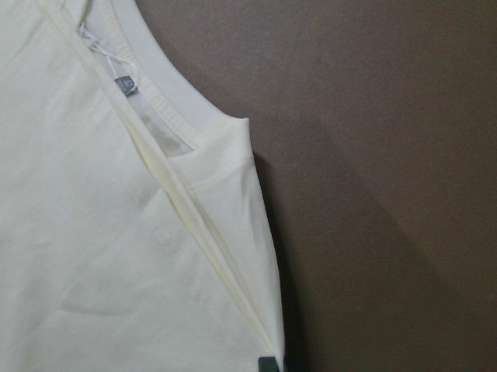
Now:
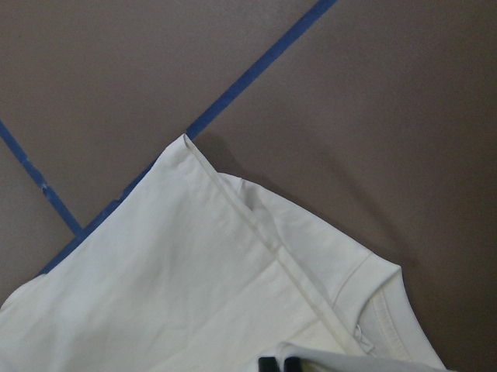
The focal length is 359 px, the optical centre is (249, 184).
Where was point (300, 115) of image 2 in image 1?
out of view
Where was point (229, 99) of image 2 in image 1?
out of view
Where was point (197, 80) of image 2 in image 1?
out of view
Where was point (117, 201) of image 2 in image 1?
out of view
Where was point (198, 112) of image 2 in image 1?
out of view
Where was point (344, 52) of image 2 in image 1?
out of view
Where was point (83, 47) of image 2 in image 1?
out of view
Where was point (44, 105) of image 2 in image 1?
out of view
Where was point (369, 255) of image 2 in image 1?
[218, 115]
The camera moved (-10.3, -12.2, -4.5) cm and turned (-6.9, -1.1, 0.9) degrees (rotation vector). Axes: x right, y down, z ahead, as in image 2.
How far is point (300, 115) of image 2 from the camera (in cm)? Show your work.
In image 1: out of view, so can't triangulate
Depth ≈ 27.6 cm
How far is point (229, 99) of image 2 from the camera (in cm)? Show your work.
In image 1: out of view, so can't triangulate
Depth ≈ 28.8 cm
